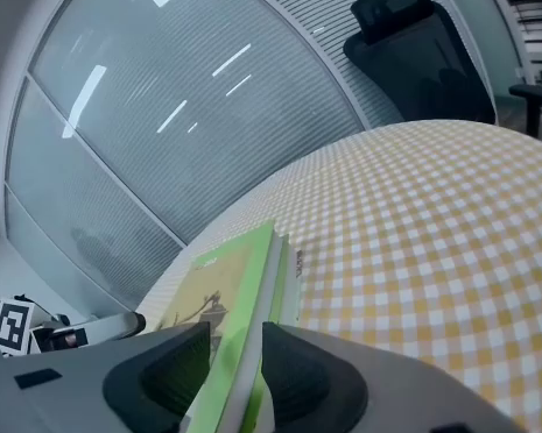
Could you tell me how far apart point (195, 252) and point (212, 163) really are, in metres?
0.416
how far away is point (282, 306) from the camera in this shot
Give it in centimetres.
14.6
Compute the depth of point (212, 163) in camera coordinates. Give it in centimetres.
74.9
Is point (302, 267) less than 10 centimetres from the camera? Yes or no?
No
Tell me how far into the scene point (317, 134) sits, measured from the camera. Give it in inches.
29.0
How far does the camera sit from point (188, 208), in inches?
32.4
